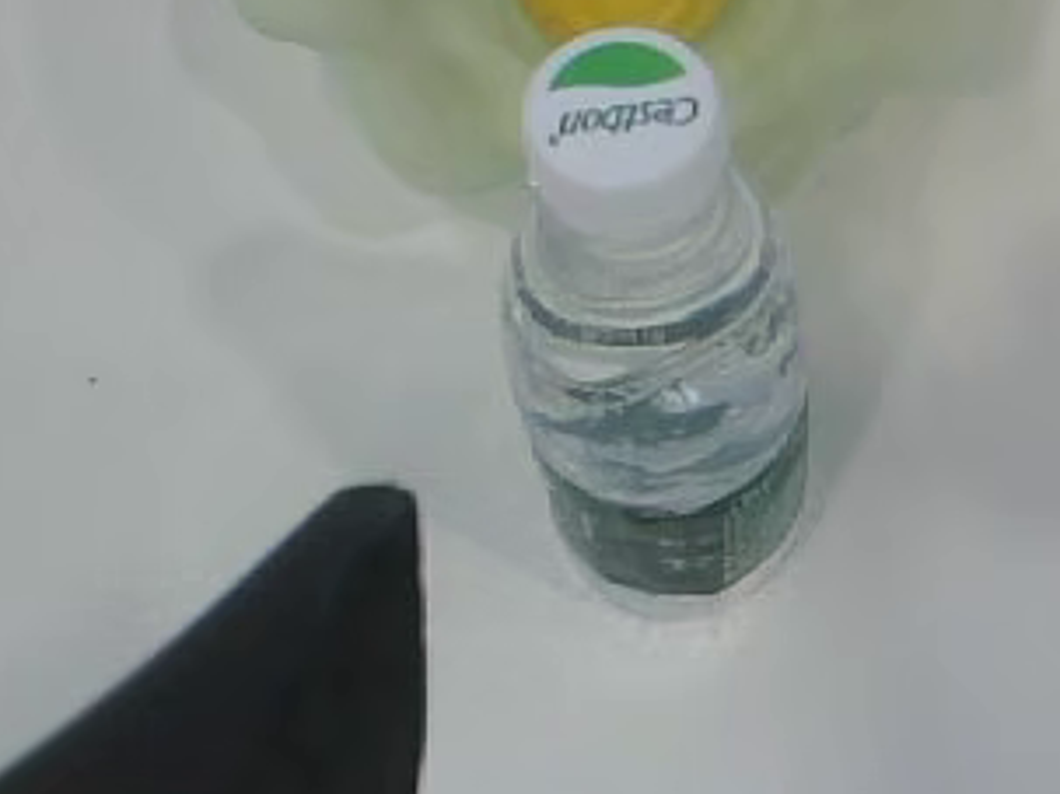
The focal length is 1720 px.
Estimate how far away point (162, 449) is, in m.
0.426
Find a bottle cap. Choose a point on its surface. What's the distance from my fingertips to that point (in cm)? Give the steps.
Where the fingertips would meet: at (805, 603), depth ≈ 12.0 cm
Bottle cap: at (624, 131), depth ≈ 26.3 cm
Forward = object depth - fingertip depth = 26.3 - 12.0 = 14.3 cm
Right of the fingertips ≈ -2.5 cm
Down from the fingertips ≈ -3.5 cm
Distance = √(forward² + right² + down²) = √(14.3² + (-2.5)² + (-3.5)²) = 14.9 cm
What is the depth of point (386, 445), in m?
0.426
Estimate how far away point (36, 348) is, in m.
0.442
